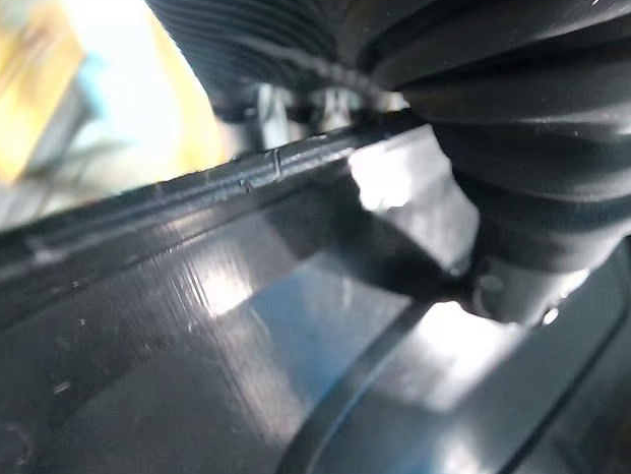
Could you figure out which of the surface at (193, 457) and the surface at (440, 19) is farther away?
Ranking the surface at (193, 457) and the surface at (440, 19) by depth, the farther comes out as the surface at (193, 457).

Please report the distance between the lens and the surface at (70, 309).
The distance from the camera to the surface at (70, 309) is 8.7 centimeters.

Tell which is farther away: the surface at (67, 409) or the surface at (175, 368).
In terms of distance to the camera, between the surface at (67, 409) and the surface at (175, 368) the larger belongs to the surface at (175, 368).

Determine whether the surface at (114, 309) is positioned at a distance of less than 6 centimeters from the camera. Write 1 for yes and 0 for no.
0

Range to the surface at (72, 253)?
The surface at (72, 253) appears at a camera distance of 8.6 centimeters.

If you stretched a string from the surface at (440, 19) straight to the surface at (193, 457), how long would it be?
The 3D distance between the surface at (440, 19) and the surface at (193, 457) comes to 16.9 centimeters.

